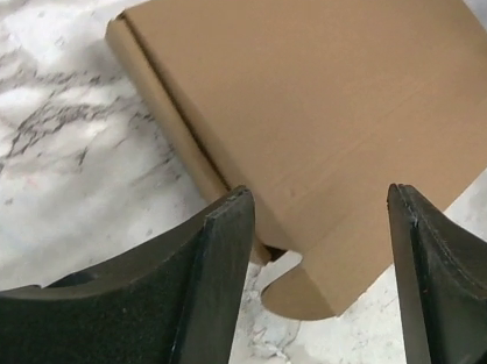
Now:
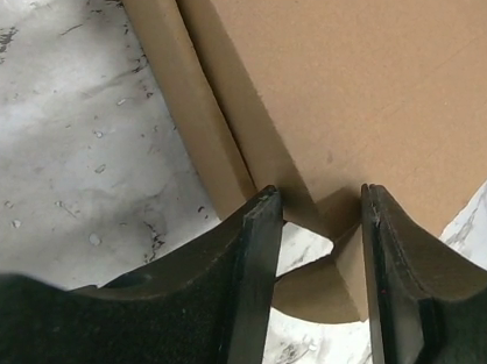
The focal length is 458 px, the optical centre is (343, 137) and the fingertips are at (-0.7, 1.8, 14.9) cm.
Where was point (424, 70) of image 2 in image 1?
[376, 117]
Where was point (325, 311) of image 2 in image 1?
[305, 310]
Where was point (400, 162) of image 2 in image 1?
[358, 191]
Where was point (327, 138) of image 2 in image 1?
[289, 179]
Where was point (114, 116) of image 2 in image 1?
[154, 195]
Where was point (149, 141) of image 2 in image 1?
[181, 208]
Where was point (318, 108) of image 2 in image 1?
[280, 158]
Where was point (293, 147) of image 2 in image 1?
[261, 188]
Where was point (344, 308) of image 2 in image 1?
[318, 306]
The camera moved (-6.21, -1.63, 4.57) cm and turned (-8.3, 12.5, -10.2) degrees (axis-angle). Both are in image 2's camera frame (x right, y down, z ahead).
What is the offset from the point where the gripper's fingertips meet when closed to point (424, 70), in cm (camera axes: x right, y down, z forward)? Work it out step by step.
Match in image 1: (376, 117)
Lens distortion: small
Corrected for the turn = (376, 117) rotated by (8.3, -12.5, 10.2) degrees = (285, 47)
Shift in x = 285 - 424 = -139 px
Pixels from centre = 285 - 343 = -58 px
Depth = (focal length × move right - pixels from centre × move ahead) / shift = (458 × (-6.21) - (-58) × 4.57) / (-139) = (-2844.18 - (-265.06)) / (-139) = -2579.12 / (-139) = 18.6 cm
Right of the camera = (x - centre x) × depth / focal length = (424 - 343) × 18.6 / 458 = 3.3 cm
Down from the camera = (y - centre y) × depth / focal length = (70 - 137) × 18.6 / 458 = -2.7 cm
From the fingertips = (right, down, depth) - fingertips = (3.3, -2.7, 18.6) - (-0.7, 1.8, 14.9) = (4.0, -4.5, 3.7) cm
Would closing now pinch that exact spot? no
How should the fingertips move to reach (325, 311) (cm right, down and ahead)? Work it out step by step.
Match in image 1: (305, 310)
Lens distortion: small
Corrected for the turn = (305, 310) rotated by (8.3, -12.5, 10.2) degrees = (180, 226)
Shift in x = 180 - 325 = -145 px
Pixels from centre = 180 - 343 = -163 px
Depth = (focal length × move right - pixels from centre × move ahead) / shift = (458 × (-6.21) - (-163) × 4.57) / (-145) = (-2844.18 - (-744.91)) / (-145) = -2099.27 / (-145) = 14.5 cm
Right of the camera = (x - centre x) × depth / focal length = (325 - 343) × 14.5 / 458 = -0.6 cm
Down from the camera = (y - centre y) × depth / focal length = (311 - 137) × 14.5 / 458 = 5.5 cm
From the fingertips = (right, down, depth) - fingertips = (-0.6, 5.5, 14.5) - (-0.7, 1.8, 14.9) = (0.1, 3.7, -0.4) cm
Would closing now pinch that exact spot? no
